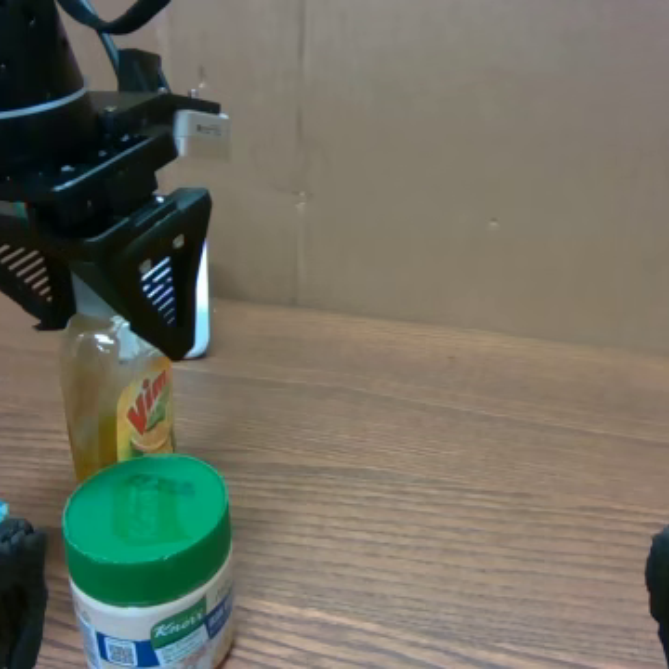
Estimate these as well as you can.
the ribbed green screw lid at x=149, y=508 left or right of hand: Left
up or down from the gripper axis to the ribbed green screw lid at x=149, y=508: Down
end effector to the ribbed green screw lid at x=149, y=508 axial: 12 cm
